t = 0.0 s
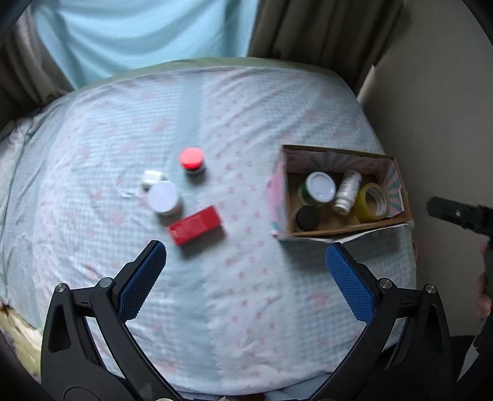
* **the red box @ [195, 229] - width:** 4.5 cm
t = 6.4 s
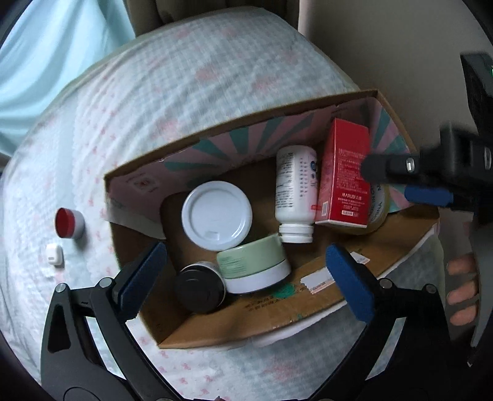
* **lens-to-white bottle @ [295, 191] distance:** 19.2 cm
